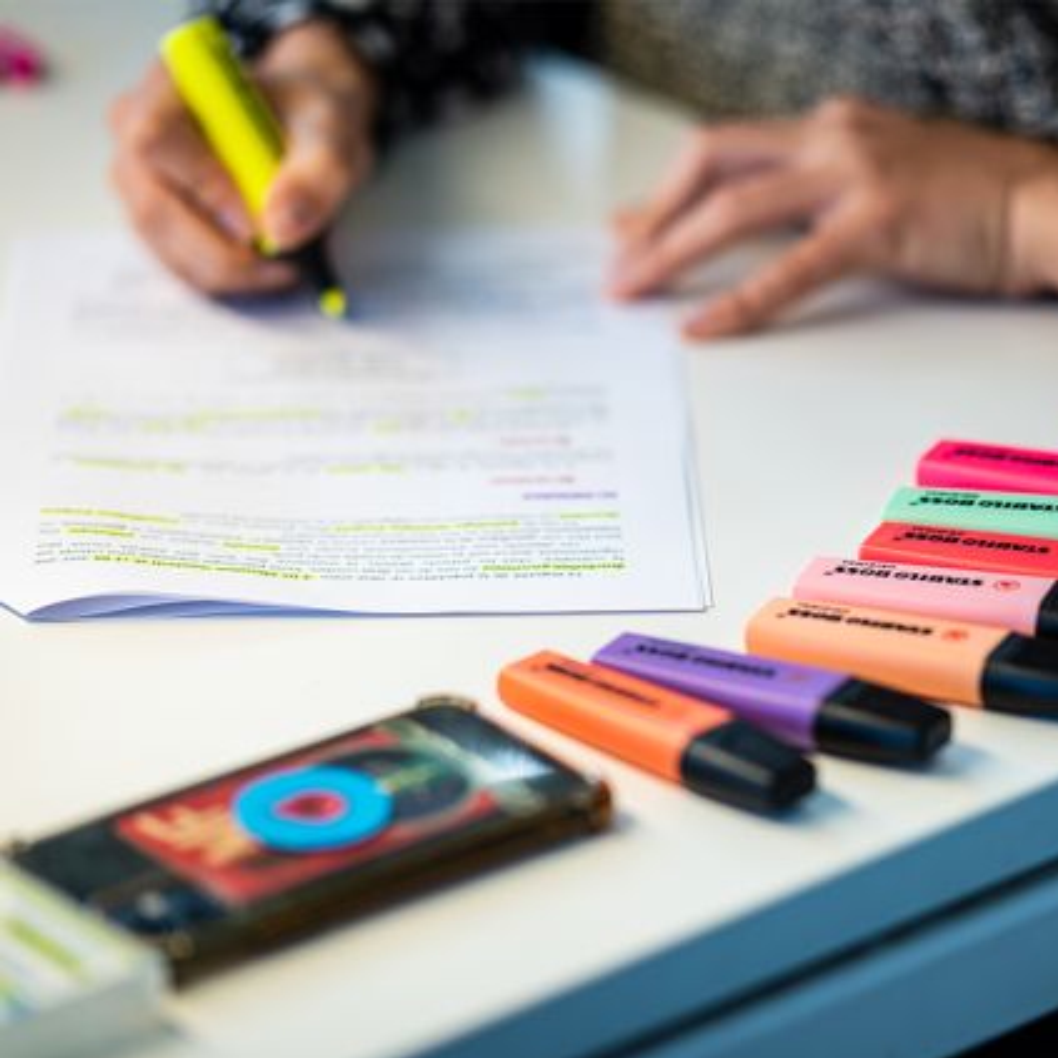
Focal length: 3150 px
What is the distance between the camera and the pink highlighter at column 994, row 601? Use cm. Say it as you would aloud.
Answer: Eighty-two centimetres
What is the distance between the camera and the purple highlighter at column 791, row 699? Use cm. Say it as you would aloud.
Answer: Seventy-seven centimetres
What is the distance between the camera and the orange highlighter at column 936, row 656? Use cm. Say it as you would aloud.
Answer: Seventy-nine centimetres
